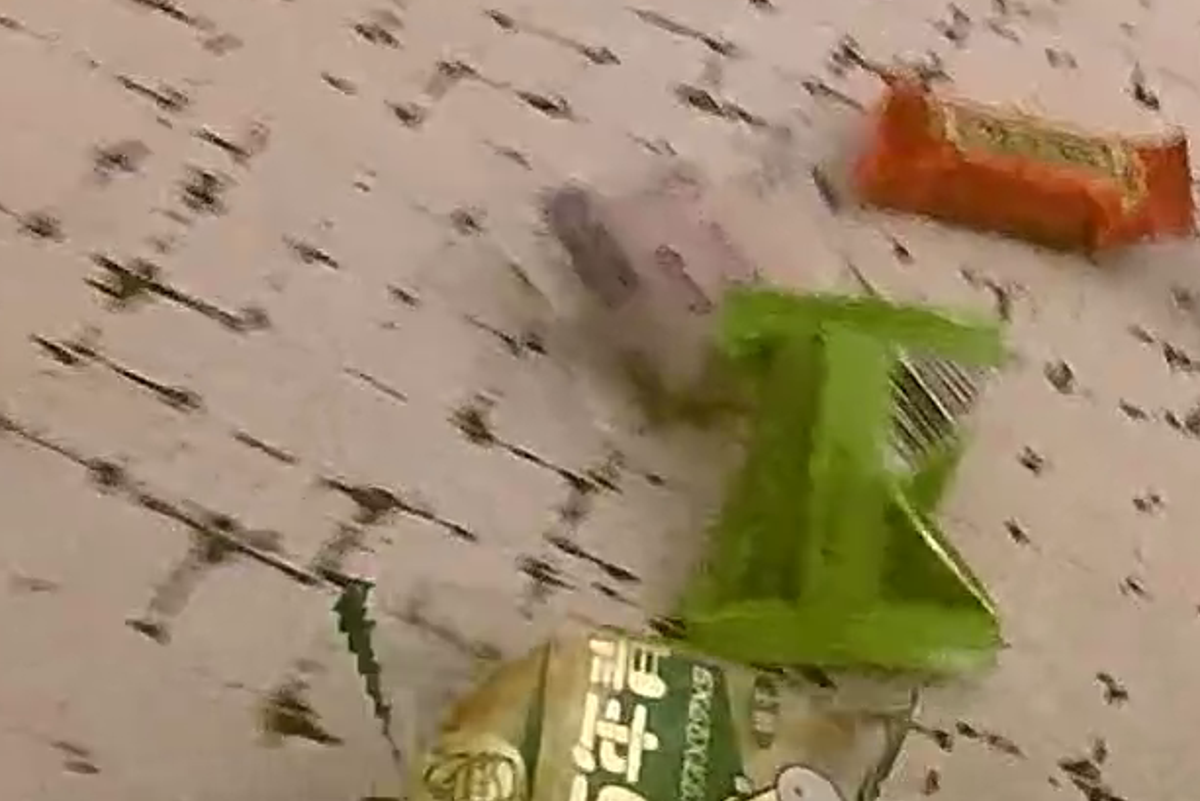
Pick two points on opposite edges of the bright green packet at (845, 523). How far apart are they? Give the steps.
Actual size: about 5.7 cm
Endpoints: (828, 675), (873, 296)
Size in the image = sqrt((873 - 828)^2 + (675 - 296)^2) = 382 px
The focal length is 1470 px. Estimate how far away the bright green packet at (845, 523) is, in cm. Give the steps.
Distance = focal length * actual size / size in the image = 1470 * 5.7 / 382 = 21.9 cm
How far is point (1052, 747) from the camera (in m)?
0.20
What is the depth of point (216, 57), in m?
0.27
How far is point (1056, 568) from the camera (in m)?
0.23
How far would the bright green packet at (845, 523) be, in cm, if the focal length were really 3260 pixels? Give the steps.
Distance = focal length * actual size / size in the image = 3260 * 5.7 / 382 = 48.6 cm
